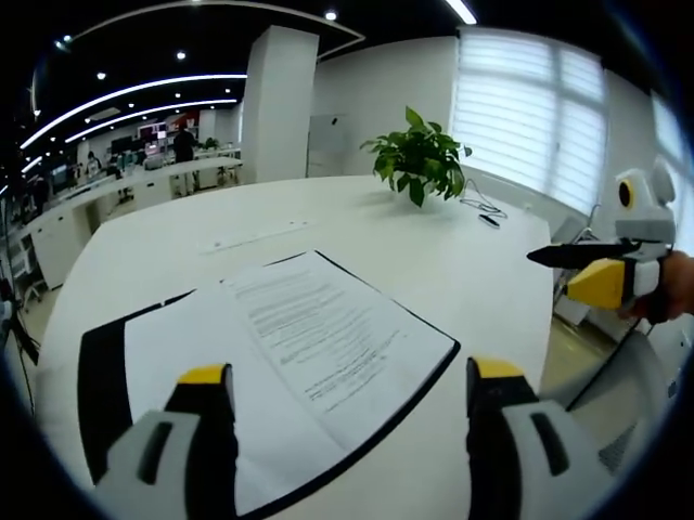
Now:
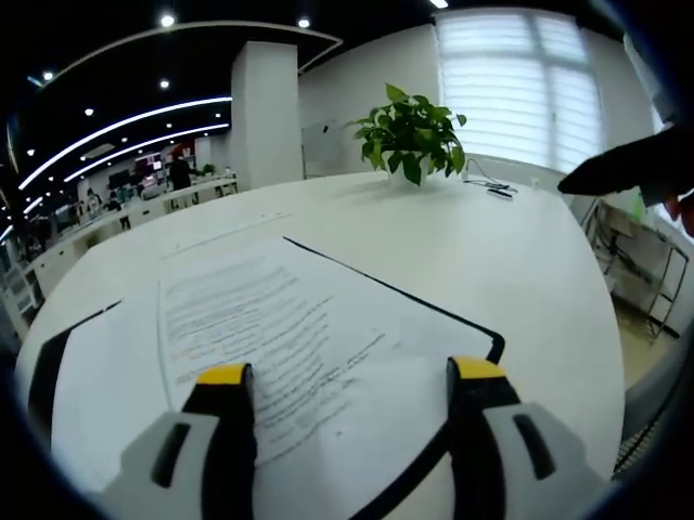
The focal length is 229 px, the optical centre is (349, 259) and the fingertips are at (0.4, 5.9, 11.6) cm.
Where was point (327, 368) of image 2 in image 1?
[360, 370]
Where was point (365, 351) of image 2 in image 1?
[385, 357]
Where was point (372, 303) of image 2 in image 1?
[390, 320]
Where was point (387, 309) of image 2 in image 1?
[399, 325]
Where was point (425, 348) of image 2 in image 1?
[421, 355]
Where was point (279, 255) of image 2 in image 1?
[319, 270]
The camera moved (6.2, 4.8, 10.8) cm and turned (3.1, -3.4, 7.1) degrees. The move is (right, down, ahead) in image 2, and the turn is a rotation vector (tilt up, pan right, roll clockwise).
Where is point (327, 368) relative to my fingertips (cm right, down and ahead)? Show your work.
Match in image 1: (360, 370)
Lens distortion: too large to triangulate
Estimated depth ≈ 11.7 cm
Right of the camera ≈ -1.2 cm
Down from the camera ≈ 6.1 cm
Offset = (right, down, depth) − fingertips = (-1.2, 6.1, 11.7) − (0.4, 5.9, 11.6) = (-1.6, 0.2, 0.1) cm
Between the fingers? yes
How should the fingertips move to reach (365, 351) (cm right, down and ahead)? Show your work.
Match in image 1: (385, 357)
Lens distortion: too large to triangulate
Estimated depth ≈ 12.7 cm
Right of the camera ≈ 1.0 cm
Down from the camera ≈ 5.5 cm
Offset = (right, down, depth) − fingertips = (1.0, 5.5, 12.7) − (0.4, 5.9, 11.6) = (0.6, -0.4, 1.1) cm
Between the fingers? maybe
